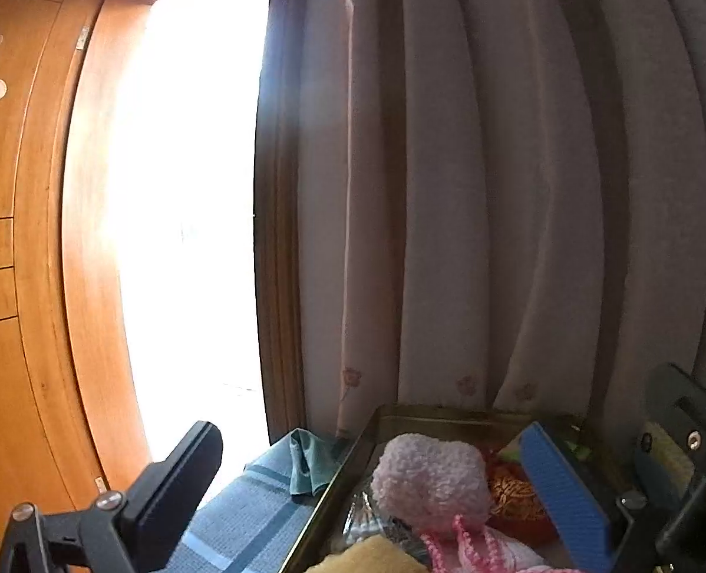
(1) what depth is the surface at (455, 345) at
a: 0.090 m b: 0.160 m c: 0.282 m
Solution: c
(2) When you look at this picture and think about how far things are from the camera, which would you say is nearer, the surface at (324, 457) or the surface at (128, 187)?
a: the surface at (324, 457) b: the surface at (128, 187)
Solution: a
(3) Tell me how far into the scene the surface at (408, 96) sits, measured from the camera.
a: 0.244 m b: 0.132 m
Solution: a
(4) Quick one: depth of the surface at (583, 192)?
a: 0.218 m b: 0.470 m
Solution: a
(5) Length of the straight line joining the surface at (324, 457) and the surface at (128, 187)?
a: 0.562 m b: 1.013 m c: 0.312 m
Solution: b
